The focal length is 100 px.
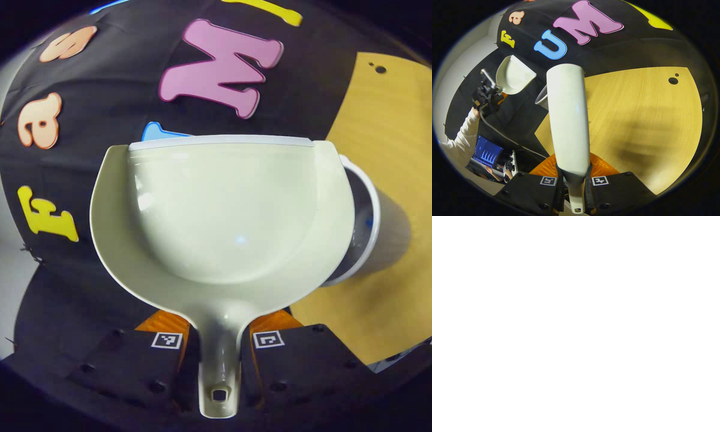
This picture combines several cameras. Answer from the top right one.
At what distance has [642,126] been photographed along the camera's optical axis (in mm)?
303

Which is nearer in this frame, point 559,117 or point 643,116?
point 559,117

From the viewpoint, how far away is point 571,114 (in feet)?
0.272

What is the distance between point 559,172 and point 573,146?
0.122 feet

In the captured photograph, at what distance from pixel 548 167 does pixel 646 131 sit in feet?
1.165

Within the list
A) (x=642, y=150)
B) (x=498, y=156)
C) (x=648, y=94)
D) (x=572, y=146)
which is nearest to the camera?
(x=572, y=146)

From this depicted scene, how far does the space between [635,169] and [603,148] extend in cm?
18.0

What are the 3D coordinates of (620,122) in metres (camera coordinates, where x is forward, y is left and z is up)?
(0.384, -0.197, -0.074)

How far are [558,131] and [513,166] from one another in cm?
137.4

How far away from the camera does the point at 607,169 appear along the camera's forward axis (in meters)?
0.080

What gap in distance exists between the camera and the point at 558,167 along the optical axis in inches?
3.36

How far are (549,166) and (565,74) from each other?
11.1 centimetres

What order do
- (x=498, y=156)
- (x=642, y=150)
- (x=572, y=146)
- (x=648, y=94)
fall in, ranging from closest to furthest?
1. (x=572, y=146)
2. (x=642, y=150)
3. (x=648, y=94)
4. (x=498, y=156)

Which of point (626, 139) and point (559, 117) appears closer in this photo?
point (559, 117)

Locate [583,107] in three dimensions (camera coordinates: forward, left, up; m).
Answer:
(0.087, -0.006, 0.001)

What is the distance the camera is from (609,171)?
0.246ft

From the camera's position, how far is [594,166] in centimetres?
8.8

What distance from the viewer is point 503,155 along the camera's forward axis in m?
0.991

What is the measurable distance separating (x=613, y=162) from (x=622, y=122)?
0.191 metres

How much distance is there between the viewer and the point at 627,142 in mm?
311

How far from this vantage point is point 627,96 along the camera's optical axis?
43.9cm

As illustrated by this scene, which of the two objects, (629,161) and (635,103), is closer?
(629,161)

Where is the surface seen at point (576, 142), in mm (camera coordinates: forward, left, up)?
(83, -1, -36)
